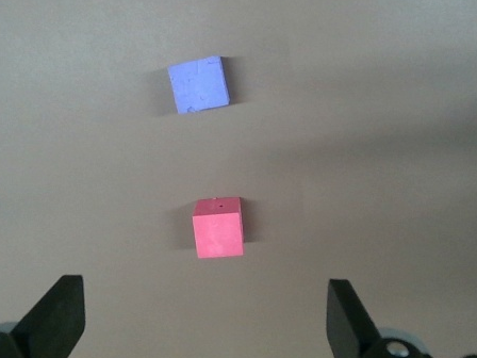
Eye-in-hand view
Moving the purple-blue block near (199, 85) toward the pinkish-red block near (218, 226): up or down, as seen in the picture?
down
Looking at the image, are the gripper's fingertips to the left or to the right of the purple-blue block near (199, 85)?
right
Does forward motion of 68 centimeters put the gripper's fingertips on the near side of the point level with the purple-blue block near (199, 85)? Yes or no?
no
